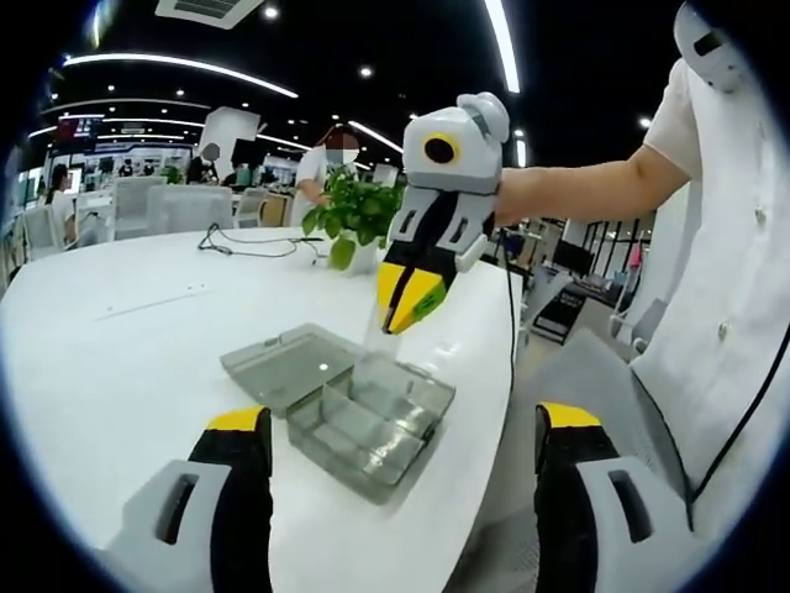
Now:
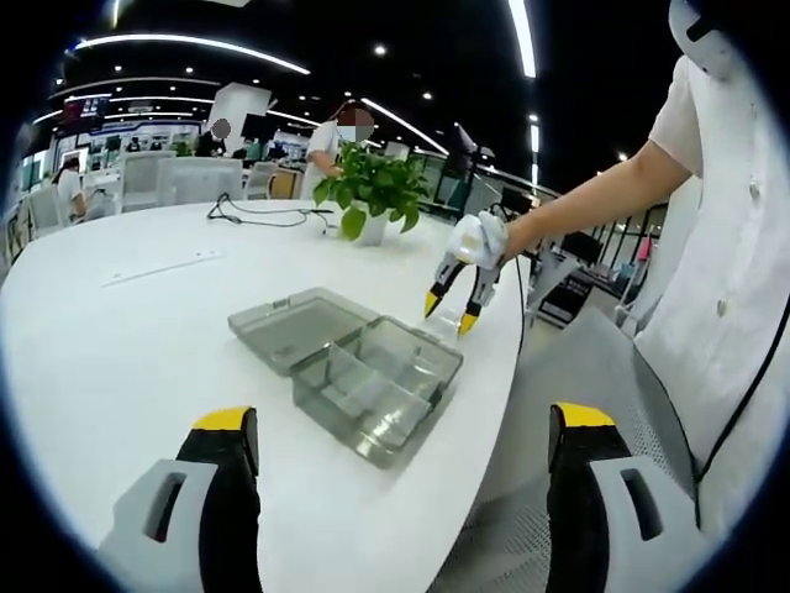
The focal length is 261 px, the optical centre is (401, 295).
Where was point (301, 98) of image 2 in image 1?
[290, 122]
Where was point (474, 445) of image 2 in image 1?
[469, 476]
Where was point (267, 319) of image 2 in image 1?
[259, 358]
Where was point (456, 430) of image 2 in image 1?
[450, 462]
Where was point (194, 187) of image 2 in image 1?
[185, 213]
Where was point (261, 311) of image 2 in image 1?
[252, 351]
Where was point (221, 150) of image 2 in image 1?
[212, 172]
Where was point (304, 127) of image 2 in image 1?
[293, 151]
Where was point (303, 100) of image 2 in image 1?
[291, 124]
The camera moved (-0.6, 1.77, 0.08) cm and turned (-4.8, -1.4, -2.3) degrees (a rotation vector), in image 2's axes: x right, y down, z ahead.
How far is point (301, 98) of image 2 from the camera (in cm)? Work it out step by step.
Match in image 1: (290, 122)
Lens distortion: too large to triangulate
Estimated depth ≈ 411.4 cm
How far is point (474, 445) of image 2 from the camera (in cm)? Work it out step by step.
Match in image 1: (469, 476)
Lens distortion: too large to triangulate
Estimated depth ≈ 23.3 cm
